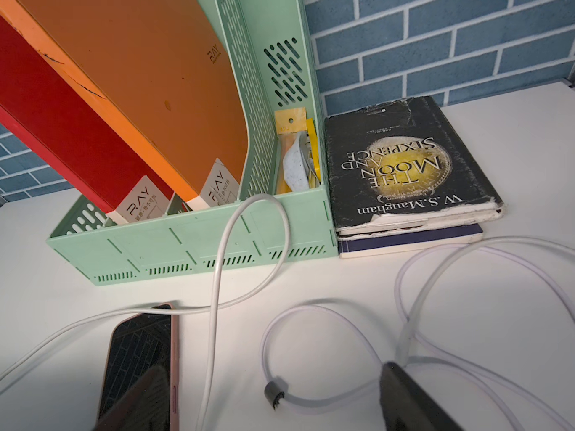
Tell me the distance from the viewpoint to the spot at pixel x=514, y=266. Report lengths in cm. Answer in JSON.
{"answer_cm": 26.2}
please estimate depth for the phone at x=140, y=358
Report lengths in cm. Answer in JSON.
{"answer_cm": 27.3}
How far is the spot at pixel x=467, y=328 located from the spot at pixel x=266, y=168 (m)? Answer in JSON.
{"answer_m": 0.271}
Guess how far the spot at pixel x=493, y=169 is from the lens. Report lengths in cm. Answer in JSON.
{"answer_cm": 34.5}
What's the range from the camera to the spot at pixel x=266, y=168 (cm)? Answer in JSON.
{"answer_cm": 39.0}
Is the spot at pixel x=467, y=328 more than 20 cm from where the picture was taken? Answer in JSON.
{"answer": true}
